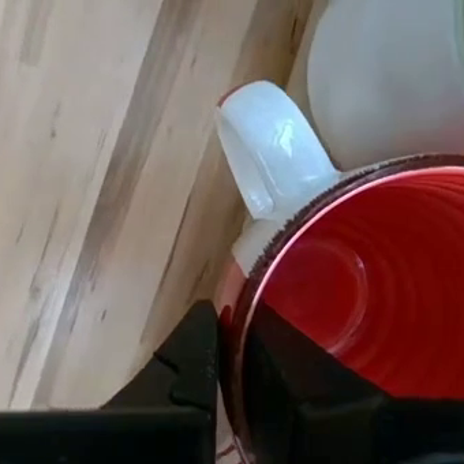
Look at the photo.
Prompt: up/down in my cam frame to face the curved white handle
Response: Shift up.

Prompt: What two moves in the plane normal to the approach direction would put the TCP in line with the red mug, in inches?
Response: 2.4 inches right and 0.2 inches up to line up with the red mug.

Prompt: In the direction the gripper is pointing, how far off is the curved white handle, in inches?
Response: 0.2 inches or so.

Prompt: Determine if the end effector, advanced 2 inches along its pointing direction, would still be short of the red mug. True or false?
Response: False.

Prompt: Which side of the fingers is the curved white handle on, and how far over, in inches?
Response: It comes to 0.4 inches right.

